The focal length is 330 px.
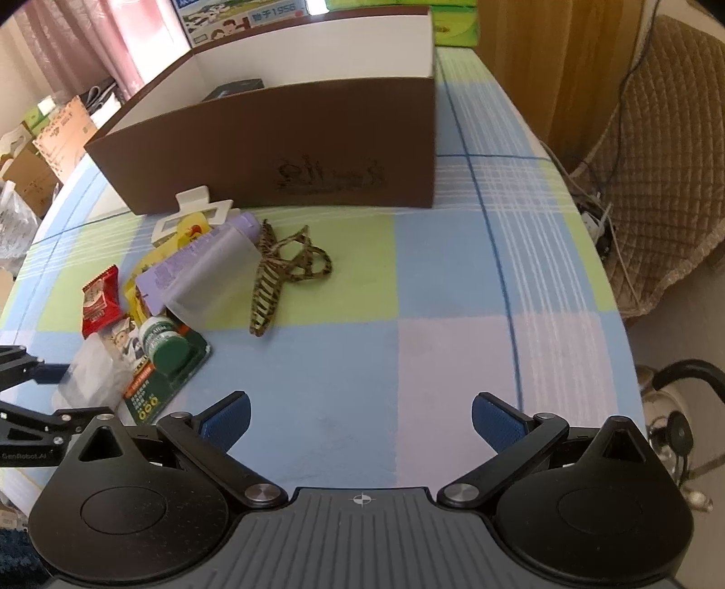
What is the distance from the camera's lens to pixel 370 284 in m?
0.244

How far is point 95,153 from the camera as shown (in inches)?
9.47

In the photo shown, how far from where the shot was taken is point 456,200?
0.273 metres

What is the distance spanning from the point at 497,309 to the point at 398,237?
3.75 inches

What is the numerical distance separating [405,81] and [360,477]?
0.238m

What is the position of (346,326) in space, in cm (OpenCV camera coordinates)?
(-1.0, 0.9, 23.1)

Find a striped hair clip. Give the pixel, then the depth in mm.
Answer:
(272, 281), 240 mm

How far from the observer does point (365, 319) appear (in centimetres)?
23.1

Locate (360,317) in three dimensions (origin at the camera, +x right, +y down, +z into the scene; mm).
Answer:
(-1, 3, 233)

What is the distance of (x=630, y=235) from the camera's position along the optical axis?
22.92 inches

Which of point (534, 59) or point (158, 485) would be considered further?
point (534, 59)

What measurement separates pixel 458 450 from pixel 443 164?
0.824 ft

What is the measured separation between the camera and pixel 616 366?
0.602ft

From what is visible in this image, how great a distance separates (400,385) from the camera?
20.5cm

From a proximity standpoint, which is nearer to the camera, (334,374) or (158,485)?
(158,485)

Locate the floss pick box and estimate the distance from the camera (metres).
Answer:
[90, 376], 0.212 metres

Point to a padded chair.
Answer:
[670,136]

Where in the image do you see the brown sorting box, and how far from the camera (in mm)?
[272,149], 236 mm

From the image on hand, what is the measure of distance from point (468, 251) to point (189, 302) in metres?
0.212

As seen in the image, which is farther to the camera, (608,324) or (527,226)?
(527,226)

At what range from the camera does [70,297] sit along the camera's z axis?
0.303 metres
